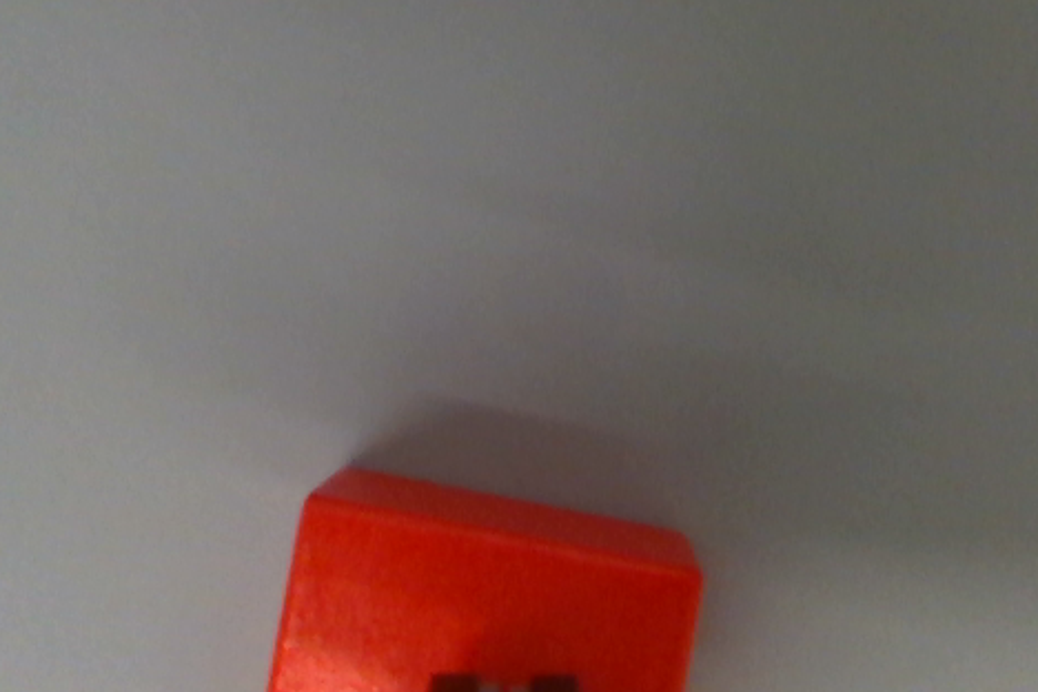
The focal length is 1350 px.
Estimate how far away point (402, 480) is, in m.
0.163
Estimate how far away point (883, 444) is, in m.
0.164
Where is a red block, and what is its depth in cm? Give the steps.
Pixel: (418, 579)
Opposite edges: (283, 619), (682, 691)
Size in pixels = sqrt((682 - 283)^2 + (691 - 619)^2) = 405 px
Physical size: about 4.3 cm
Distance = focal length * physical size / size in pixels = 1350 * 4.3 / 405 = 14.3 cm
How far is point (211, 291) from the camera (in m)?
0.169
